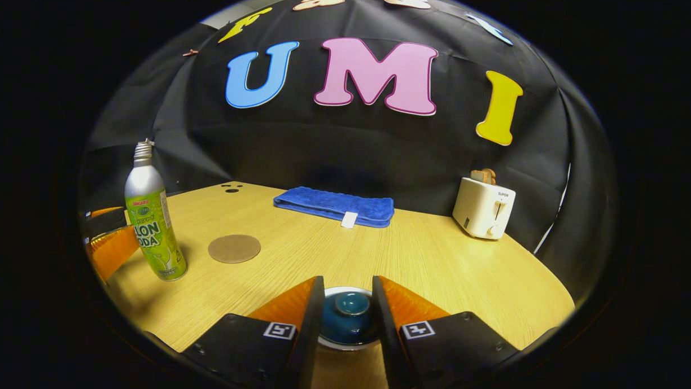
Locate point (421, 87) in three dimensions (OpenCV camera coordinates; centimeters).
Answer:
(23.9, -38.9, 44.6)

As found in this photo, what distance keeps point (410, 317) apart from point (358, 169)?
0.582m

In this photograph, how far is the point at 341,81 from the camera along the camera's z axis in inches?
19.24

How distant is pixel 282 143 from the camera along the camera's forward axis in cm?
63.0

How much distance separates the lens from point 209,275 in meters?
0.175

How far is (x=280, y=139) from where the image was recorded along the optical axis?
62.3 cm

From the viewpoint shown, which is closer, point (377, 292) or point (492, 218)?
point (377, 292)

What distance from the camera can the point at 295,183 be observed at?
2.305 feet

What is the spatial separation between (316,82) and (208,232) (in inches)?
23.44

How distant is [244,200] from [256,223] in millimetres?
215

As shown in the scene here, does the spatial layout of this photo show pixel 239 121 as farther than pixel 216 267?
Yes

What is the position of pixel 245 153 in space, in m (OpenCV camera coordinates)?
(-0.428, -0.202, 0.679)

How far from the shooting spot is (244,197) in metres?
0.586

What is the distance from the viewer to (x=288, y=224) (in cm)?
41.9

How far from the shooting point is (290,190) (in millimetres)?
677

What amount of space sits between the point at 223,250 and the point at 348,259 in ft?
0.724

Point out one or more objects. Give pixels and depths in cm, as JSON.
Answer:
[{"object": "teacup lid", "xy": [349, 320], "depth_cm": 9.5}]

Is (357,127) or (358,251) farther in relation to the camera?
(357,127)
